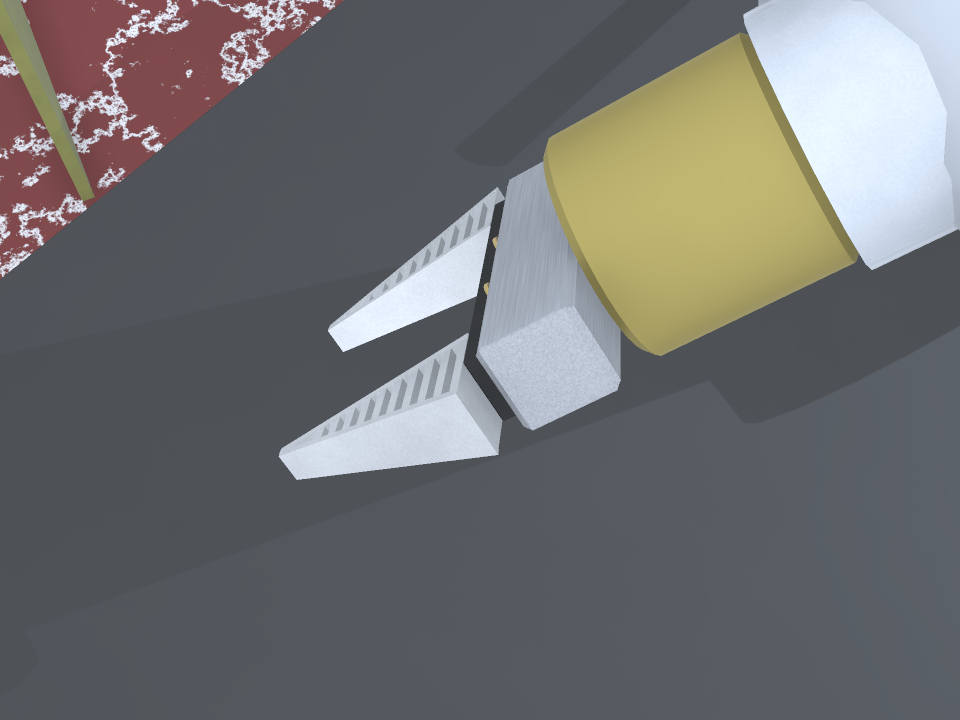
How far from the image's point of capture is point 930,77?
0.35m

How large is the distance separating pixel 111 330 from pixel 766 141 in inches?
20.81

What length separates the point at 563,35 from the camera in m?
0.90

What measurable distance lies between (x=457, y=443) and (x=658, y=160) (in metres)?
0.09

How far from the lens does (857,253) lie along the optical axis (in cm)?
39.9

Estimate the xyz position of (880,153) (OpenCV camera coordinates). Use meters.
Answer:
(0.103, -0.053, 0.362)

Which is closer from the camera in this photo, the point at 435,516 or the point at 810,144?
the point at 810,144

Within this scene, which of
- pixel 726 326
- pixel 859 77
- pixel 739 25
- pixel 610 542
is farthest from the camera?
pixel 739 25

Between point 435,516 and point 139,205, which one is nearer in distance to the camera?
point 435,516

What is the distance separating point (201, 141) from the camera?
2.844 feet

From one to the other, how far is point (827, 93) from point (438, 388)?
0.13m

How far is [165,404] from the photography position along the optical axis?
31.24 inches

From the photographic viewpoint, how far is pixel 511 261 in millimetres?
416

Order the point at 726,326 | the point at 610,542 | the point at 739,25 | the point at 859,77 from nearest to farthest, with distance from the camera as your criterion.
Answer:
1. the point at 859,77
2. the point at 610,542
3. the point at 726,326
4. the point at 739,25

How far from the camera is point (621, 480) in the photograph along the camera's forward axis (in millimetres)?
775

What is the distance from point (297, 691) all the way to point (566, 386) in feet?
1.32

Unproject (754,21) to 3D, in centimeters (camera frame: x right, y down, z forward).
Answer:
(7.5, -9.3, 38.4)

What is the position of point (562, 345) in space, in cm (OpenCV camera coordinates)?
(2.2, -0.4, 37.1)

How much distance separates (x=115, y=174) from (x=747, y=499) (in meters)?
1.03

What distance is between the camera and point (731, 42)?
1.289 ft

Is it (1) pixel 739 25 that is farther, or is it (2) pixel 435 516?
(1) pixel 739 25

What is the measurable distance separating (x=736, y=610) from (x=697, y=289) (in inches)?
15.47

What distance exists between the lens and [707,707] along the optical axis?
2.375ft
